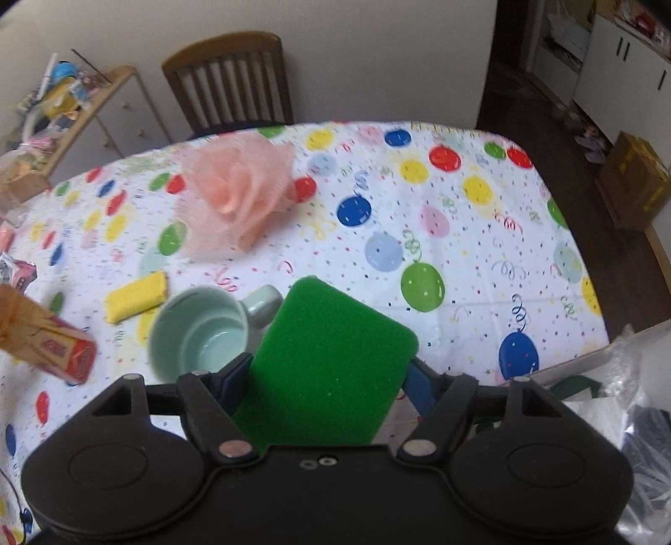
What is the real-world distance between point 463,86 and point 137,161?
43.42 inches

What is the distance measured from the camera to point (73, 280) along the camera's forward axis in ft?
1.138

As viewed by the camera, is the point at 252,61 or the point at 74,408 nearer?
the point at 74,408

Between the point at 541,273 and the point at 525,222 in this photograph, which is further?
the point at 525,222

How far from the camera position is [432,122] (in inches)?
42.68

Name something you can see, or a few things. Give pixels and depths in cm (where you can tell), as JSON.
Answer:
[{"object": "yellow sponge", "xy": [136, 295], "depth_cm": 30.3}, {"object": "balloon-print tablecloth", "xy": [461, 234], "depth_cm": 31.2}, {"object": "green sponge", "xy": [331, 365], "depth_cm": 12.5}, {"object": "mint mug", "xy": [201, 331], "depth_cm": 25.8}, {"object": "peach mesh bath pouf", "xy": [237, 192]}]

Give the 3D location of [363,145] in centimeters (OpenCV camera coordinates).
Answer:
(4.6, -18.8, 38.7)

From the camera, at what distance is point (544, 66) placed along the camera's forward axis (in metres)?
1.612

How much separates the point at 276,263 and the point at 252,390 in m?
0.207

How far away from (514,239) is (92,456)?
0.376 m

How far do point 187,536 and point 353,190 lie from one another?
0.358 m

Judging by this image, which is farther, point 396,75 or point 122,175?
point 396,75

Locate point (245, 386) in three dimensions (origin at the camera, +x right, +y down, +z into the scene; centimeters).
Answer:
(-3.5, 4.2, 12.2)

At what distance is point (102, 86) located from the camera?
70.6 cm

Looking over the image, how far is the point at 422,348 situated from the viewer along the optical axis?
0.859 feet

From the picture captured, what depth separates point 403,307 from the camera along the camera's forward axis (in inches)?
11.11

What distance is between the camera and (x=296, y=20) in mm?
717

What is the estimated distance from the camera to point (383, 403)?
12.2 cm
